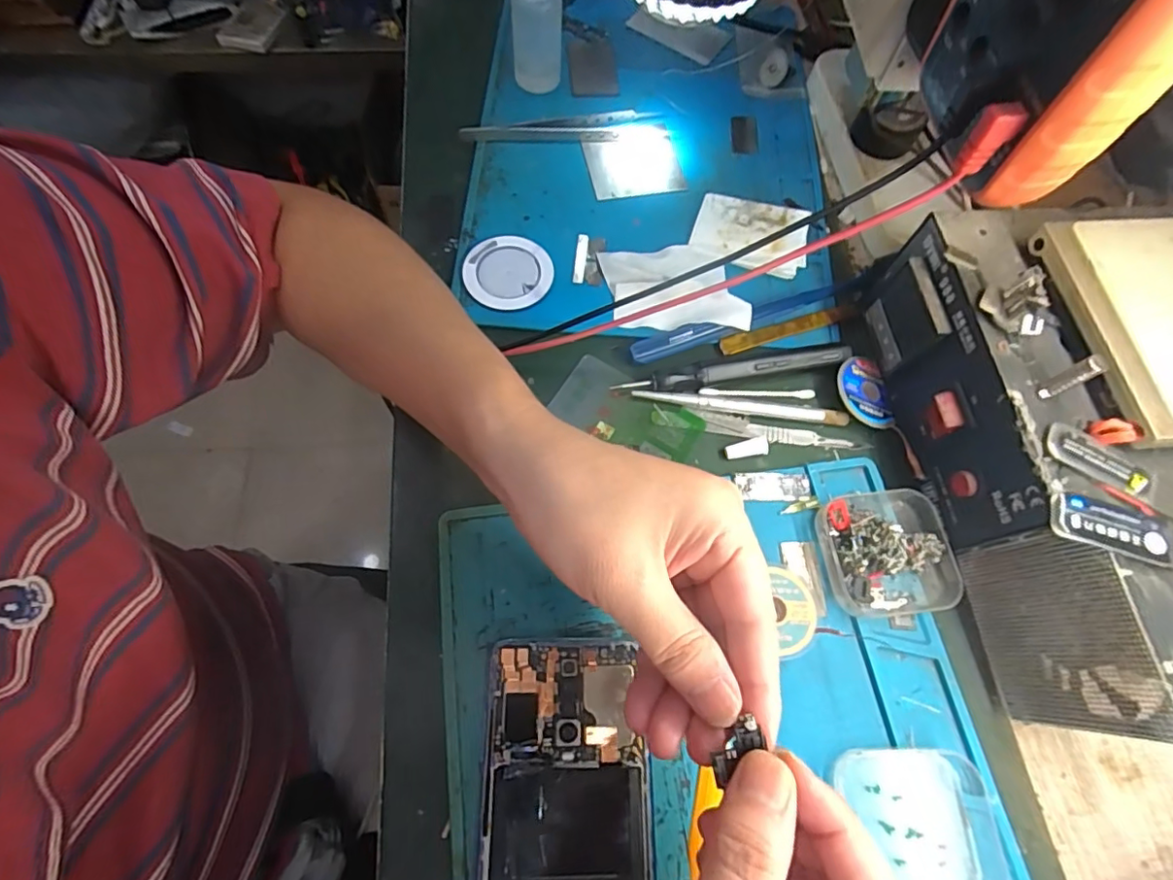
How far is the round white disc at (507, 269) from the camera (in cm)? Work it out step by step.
Opposite edges: (461, 273), (553, 273)
Physical size across the view ≈ 6.0 cm
Apparent size = 553 - 461 = 92 px
Focal length ≈ 550 px
Depth = focal length · physical size / apparent size = 550 · 6.0 / 92 = 35.9 cm
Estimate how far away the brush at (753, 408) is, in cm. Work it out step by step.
Opposite edges: (630, 393), (849, 419)
Physical size across the view ≈ 13.1 cm
Apparent size = √((849 - 630)² + (419 - 393)²) = 221 px
Depth = focal length · physical size / apparent size = 550 · 13.1 / 221 = 32.6 cm
